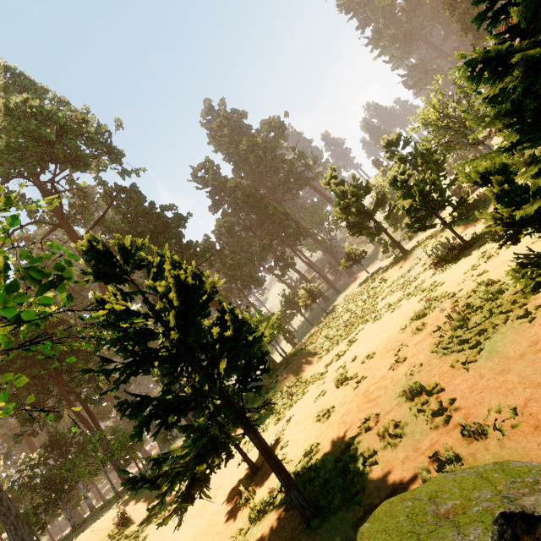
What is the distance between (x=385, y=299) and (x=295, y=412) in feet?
34.2

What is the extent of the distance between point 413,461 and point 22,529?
2746cm

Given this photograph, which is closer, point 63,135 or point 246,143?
point 63,135

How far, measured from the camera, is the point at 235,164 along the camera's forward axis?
5622 centimetres

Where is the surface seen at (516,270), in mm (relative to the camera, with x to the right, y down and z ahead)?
(4174, 7, 4598)

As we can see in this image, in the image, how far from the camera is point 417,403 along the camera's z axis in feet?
22.7

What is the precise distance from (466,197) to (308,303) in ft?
82.3

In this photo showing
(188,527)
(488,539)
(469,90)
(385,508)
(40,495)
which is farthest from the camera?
(40,495)

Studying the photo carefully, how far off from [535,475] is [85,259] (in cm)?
943

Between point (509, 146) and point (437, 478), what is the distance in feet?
15.4

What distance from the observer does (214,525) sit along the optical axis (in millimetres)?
9820

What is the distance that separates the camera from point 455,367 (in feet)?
23.1

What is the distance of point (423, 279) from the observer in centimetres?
1648

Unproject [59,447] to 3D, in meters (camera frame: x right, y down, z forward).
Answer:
(-20.53, 17.24, 26.33)

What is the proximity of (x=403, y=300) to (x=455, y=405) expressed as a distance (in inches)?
418

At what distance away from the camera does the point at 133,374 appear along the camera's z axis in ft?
22.1

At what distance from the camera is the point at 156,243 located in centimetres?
2822

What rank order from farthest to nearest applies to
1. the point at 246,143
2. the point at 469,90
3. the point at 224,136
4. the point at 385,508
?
the point at 224,136 > the point at 246,143 > the point at 385,508 > the point at 469,90

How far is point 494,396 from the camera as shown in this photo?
5.31 metres

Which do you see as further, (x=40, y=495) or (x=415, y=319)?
(x=40, y=495)

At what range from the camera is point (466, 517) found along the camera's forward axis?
2.90m

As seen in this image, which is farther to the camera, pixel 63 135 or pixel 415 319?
pixel 63 135

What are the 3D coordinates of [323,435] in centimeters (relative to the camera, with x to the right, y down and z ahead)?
(181, 565, 924)
